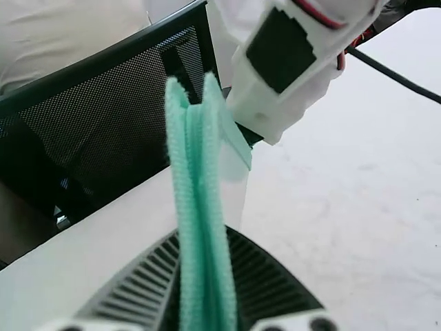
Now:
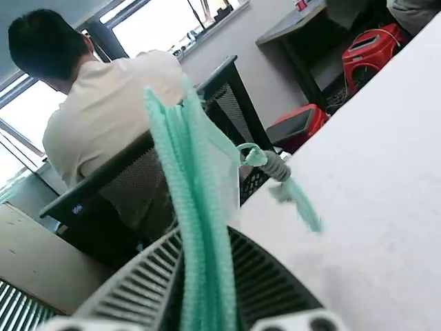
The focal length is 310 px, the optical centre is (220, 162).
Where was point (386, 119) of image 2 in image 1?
[342, 107]
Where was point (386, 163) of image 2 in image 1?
[334, 148]
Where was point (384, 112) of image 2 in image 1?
[342, 100]
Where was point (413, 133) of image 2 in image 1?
[364, 125]
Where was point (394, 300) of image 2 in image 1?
[315, 273]
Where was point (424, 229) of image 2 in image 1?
[355, 214]
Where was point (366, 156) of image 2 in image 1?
[316, 138]
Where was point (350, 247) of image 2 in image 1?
[284, 219]
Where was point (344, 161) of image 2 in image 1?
[295, 139]
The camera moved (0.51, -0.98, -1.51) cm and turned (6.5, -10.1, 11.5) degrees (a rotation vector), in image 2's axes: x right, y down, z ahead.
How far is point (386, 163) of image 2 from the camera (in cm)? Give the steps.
In image 1: (334, 148)
Lens distortion: small
Without the rotation = (334, 148) rotated by (-6.5, 10.1, -11.5) degrees = (398, 153)
Shift in x = 398 − 386 = 12 px
Pixels from centre = 398 − 220 = 178 px
Depth = (focal length × move right − pixels from centre × move ahead) / shift = (310 × 0.51 − 178 × (-1.51)) / 12 = (158.1 − (-268.78)) / 12 = 426.88 / 12 = 35.6 cm
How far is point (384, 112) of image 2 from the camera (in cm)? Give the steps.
In image 1: (342, 100)
Lens distortion: small
Without the rotation = (342, 100) rotated by (-6.5, 10.1, -11.5) degrees = (394, 102)
Shift in x = 394 − 384 = 10 px
Pixels from centre = 394 − 220 = 174 px
Depth = (focal length × move right − pixels from centre × move ahead) / shift = (310 × 0.51 − 174 × (-1.51)) / 10 = (158.1 − (-262.74)) / 10 = 420.84 / 10 = 42.1 cm
